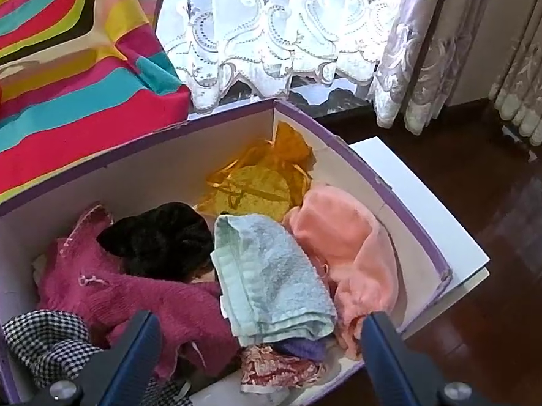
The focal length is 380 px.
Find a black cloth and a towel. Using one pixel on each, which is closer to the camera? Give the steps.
Black cloth: at (166, 242), depth ≈ 29.9 cm
Towel: at (275, 298), depth ≈ 26.4 cm
Depths: 26.4 < 29.9
Closer: towel
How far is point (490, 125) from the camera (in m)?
1.44
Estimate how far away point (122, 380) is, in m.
0.08
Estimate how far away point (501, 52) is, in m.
1.17
